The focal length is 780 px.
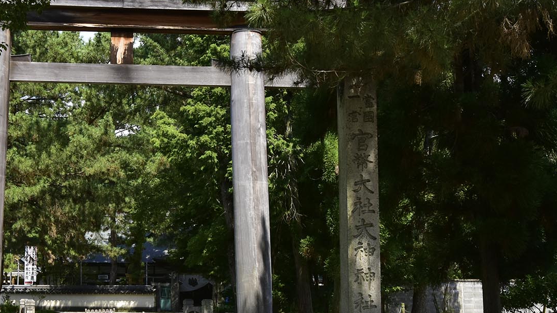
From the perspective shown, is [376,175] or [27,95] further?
[27,95]

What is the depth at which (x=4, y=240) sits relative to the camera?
2654cm

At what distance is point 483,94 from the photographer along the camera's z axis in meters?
9.41

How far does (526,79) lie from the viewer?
31.5ft

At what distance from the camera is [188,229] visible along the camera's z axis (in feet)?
92.2

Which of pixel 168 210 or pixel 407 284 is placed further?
pixel 168 210

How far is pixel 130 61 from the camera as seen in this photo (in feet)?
44.3

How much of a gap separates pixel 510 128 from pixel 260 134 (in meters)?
4.87

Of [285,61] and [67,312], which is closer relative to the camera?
[285,61]

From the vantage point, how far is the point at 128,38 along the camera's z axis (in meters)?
13.6

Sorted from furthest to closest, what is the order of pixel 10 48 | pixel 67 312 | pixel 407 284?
pixel 67 312 > pixel 407 284 > pixel 10 48

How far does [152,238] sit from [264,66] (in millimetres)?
30160

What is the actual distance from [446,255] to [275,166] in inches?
373

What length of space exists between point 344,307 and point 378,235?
0.83 metres

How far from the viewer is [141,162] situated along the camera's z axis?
2562 centimetres

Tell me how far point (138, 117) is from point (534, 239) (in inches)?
828

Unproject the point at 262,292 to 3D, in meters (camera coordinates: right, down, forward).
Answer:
(-0.27, 2.29, 13.12)

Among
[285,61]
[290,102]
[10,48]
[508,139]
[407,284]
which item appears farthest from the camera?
[290,102]

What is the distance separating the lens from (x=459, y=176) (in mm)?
9704

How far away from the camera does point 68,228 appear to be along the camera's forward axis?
25.8 m

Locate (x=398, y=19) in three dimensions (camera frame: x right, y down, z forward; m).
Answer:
(1.04, -1.19, 6.70)

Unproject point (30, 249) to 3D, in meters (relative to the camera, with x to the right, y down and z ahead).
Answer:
(-11.05, 4.12, 34.38)

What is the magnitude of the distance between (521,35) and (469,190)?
3586 millimetres
